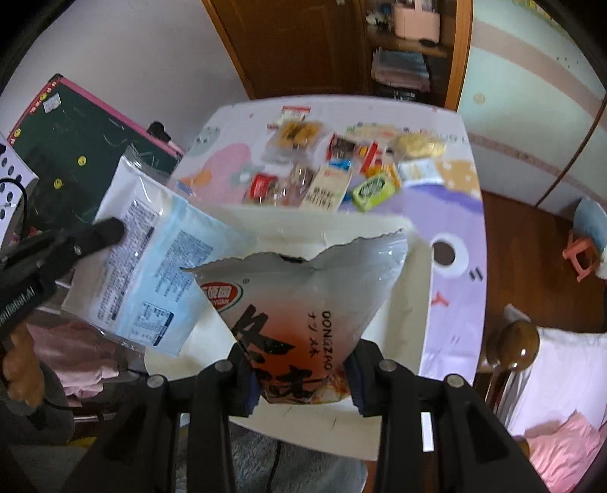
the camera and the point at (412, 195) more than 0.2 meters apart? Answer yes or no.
yes

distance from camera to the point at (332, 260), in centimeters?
roughly 8.9 centimeters

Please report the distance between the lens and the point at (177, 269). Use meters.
roughly 0.186 meters

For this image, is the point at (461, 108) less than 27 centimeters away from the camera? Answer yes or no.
no

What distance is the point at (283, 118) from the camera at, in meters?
roughly 0.451 meters

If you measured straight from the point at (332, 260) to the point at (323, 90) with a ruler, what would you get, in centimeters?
roughly 161.0 centimeters

